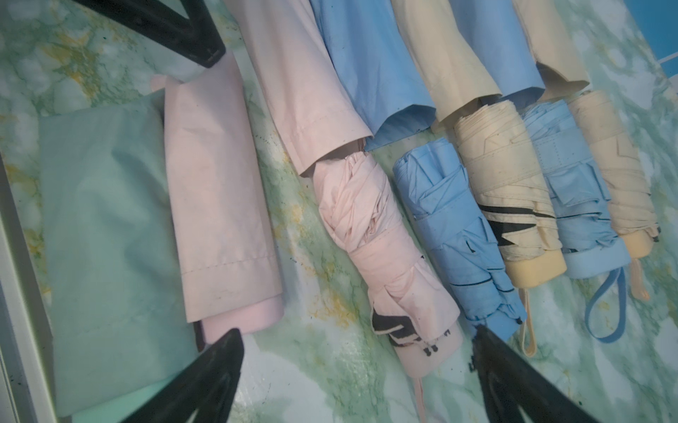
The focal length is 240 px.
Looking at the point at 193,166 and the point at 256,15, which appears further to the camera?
the point at 256,15

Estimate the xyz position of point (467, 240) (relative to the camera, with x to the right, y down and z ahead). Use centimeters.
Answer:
(9.3, 2.4, 18.8)

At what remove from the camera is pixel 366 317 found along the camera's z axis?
20.0 centimetres

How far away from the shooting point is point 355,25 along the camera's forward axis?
19.7 cm

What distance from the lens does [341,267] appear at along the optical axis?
203mm

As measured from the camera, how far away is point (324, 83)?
18.2 cm

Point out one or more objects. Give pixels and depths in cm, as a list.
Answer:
- crinkled pink umbrella (385, 234): 16.8 cm

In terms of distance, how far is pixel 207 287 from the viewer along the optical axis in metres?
0.14

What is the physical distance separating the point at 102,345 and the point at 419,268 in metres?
0.19

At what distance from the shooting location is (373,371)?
0.20 meters

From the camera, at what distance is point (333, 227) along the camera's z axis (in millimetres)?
175

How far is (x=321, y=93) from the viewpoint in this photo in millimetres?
179

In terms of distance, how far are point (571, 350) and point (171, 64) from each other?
17.83 inches

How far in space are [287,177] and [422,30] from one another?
0.562 feet

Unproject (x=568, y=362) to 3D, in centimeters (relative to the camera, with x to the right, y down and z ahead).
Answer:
(22.0, 14.7, 23.8)

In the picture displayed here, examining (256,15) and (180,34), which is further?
(256,15)

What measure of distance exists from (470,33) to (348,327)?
11.13 inches

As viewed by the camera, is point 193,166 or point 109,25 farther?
point 109,25
